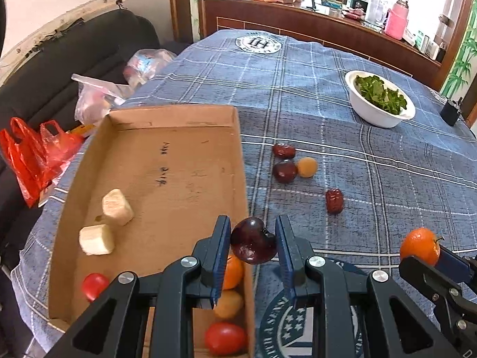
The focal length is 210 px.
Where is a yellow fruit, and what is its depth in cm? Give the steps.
Pixel: (307, 167)
Endpoints: (296, 167), (318, 167)
Size in pixels = 318 - 296 = 22 px
Actual size: about 2.7 cm
Depth = focal length * actual size / size in pixels = 210 * 2.7 / 22 = 25.8 cm
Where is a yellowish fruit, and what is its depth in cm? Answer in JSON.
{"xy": [228, 304], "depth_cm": 14.9}
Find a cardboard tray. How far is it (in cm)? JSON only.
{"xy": [180, 161], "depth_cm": 25.9}
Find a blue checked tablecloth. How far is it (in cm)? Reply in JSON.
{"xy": [383, 182], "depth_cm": 25.8}
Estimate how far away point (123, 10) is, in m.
0.748
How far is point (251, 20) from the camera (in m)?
0.801
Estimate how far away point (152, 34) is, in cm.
95.8
